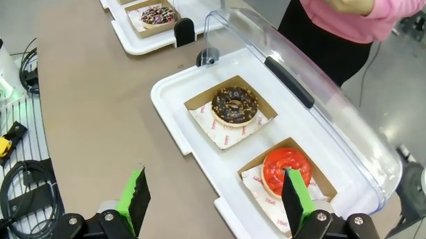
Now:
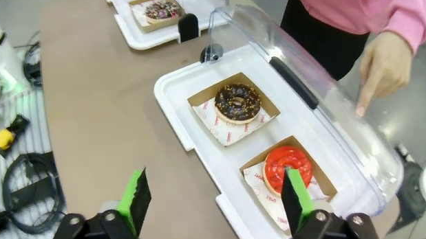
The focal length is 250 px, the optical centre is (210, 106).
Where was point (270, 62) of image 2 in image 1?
[265, 63]
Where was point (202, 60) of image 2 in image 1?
[198, 64]
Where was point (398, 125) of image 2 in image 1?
[399, 126]
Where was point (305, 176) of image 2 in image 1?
[305, 177]
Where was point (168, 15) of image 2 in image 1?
[164, 20]
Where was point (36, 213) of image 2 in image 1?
[35, 221]
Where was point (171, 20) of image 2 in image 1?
[167, 25]
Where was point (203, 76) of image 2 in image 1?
[199, 80]
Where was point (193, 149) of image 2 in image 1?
[191, 153]
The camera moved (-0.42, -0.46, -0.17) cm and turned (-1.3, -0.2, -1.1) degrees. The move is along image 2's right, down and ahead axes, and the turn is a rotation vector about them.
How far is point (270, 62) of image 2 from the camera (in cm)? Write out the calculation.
Same point in image 1: (265, 63)
Lens distortion: small
With the camera's turn undone = (265, 63) rotated by (1.3, 0.2, 1.1) degrees = (267, 58)
Disparity in y = 58 − 62 = -4 px, too small to triangulate
Depth ≈ 34.4 cm
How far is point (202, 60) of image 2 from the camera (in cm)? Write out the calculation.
Same point in image 1: (198, 64)
Lens distortion: small
With the camera's turn undone = (198, 64) rotated by (1.3, 0.2, 1.1) degrees = (200, 58)
Disparity in x = 200 − 202 = -2 px, too small to triangulate
Depth ≈ 54.4 cm
